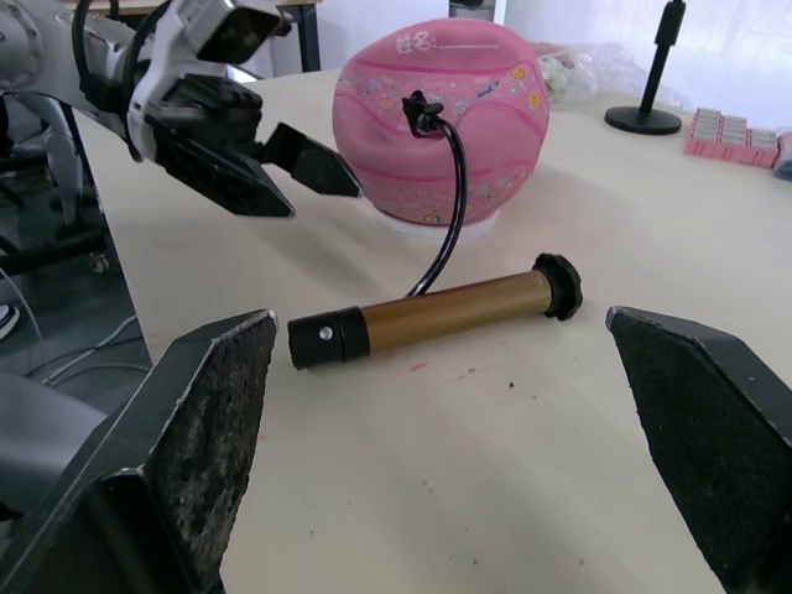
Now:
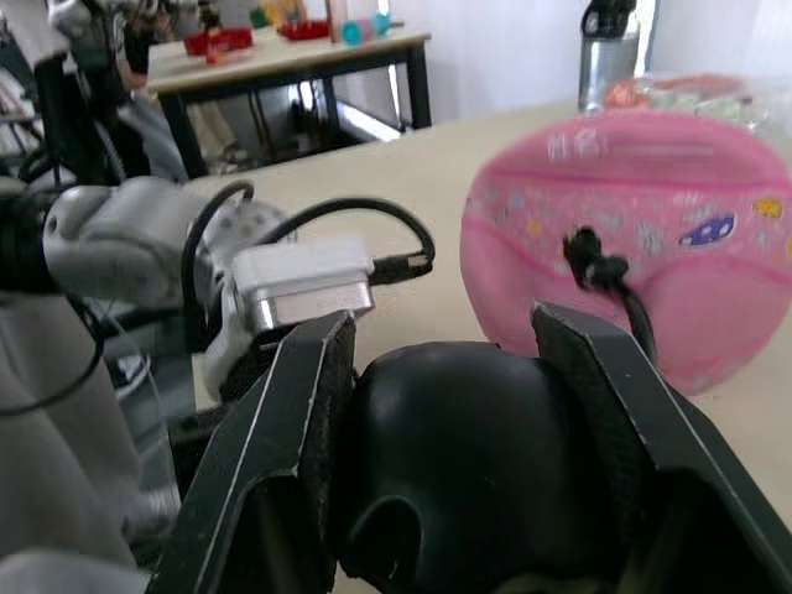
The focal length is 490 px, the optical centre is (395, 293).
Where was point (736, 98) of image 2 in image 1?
[558, 58]
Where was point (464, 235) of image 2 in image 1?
[336, 102]
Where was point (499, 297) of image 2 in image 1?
[359, 140]
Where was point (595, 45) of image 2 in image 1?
[459, 9]
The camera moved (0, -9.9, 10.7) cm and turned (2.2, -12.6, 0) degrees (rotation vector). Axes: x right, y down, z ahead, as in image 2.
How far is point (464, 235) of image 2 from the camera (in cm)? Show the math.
Same point in image 1: (336, 102)
Lens distortion: small
With the camera's turn undone = (336, 102) rotated by (-2.2, 12.6, 0) degrees = (444, 124)
Shift in y = 124 - 235 = -111 px
Pixels from centre = 124 - 293 = -169 px
Depth = (focal length * move down - pixels from centre * move ahead) / shift = (490 * (-9.9) - (-169) * 10.7) / (-111) = (-4851 - (-1808.3)) / (-111) = -3042.7 / (-111) = 27.4 cm
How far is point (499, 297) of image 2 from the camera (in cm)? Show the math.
Same point in image 1: (359, 140)
Lens distortion: small
With the camera's turn undone = (359, 140) rotated by (-2.2, 12.6, 0) degrees = (467, 159)
Shift in y = 159 - 297 = -138 px
Pixels from centre = 159 - 293 = -134 px
Depth = (focal length * move down - pixels from centre * move ahead) / shift = (490 * (-9.9) - (-134) * 10.7) / (-138) = (-4851 - (-1433.8)) / (-138) = -3417.2 / (-138) = 24.8 cm
